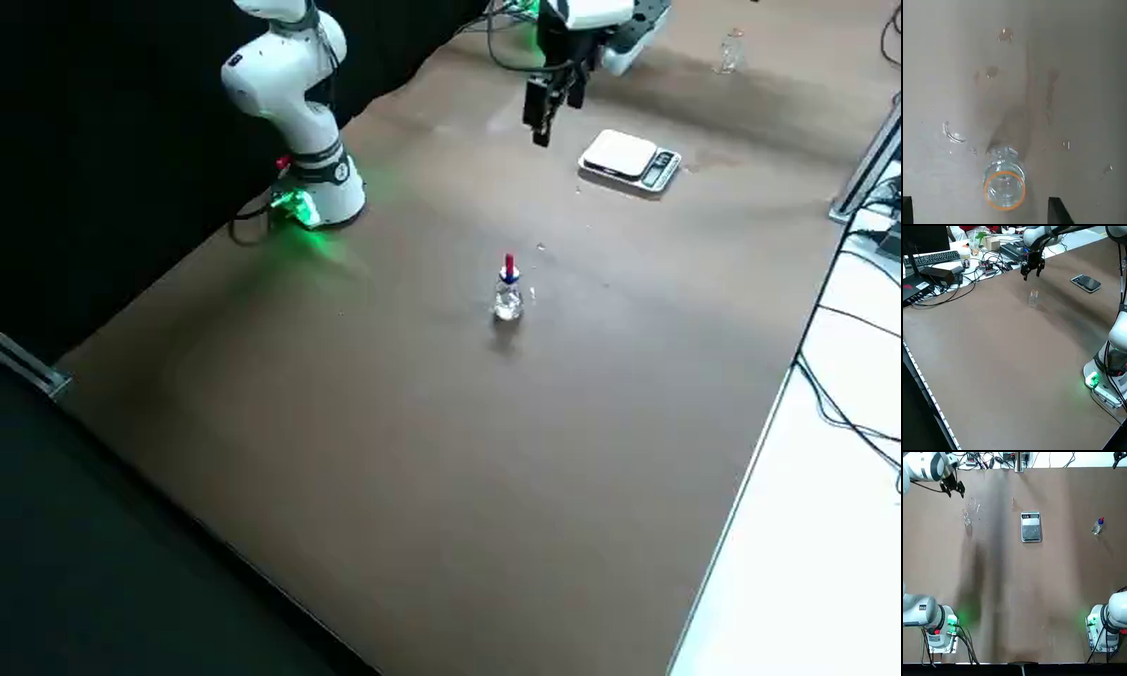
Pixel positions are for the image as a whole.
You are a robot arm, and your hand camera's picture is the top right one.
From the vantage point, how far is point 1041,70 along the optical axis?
329 millimetres

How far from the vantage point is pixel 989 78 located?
323 mm

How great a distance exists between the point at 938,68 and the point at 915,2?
91 millimetres

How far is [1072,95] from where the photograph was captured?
1.100 ft

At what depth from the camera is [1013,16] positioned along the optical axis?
0.320 m

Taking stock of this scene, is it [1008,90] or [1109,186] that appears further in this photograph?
[1109,186]

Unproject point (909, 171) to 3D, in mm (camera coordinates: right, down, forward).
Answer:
(-155, 88, 323)

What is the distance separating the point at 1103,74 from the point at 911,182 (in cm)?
31.7

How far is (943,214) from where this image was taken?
333 millimetres

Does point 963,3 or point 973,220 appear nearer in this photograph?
point 963,3

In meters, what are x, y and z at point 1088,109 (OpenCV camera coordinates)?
(0.103, -0.003, 0.339)

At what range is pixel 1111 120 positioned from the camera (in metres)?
0.344

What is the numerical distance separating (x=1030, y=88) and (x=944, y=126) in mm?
133

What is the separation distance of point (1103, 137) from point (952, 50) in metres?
0.248

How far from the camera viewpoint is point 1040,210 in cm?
34.6

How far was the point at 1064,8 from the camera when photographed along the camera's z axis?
325 millimetres

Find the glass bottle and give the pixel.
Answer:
[1005,183]
